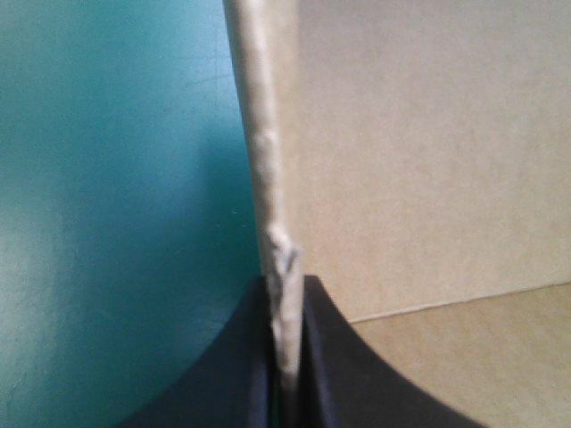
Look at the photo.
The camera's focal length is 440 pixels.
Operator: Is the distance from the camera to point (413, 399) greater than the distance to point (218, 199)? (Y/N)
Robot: N.
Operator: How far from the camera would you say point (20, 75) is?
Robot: Roughly 27.1 centimetres from the viewpoint.
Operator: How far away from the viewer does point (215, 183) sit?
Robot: Roughly 28.8 centimetres.
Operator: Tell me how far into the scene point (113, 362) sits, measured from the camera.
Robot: Approximately 27.2 centimetres.
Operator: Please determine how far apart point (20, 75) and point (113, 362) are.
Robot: Just about 18.4 centimetres.
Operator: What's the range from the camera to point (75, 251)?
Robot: Depth: 27.2 centimetres.
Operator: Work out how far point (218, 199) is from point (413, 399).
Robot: roughly 23.3 centimetres
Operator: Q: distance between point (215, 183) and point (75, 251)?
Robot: I'd say 9.4 centimetres.
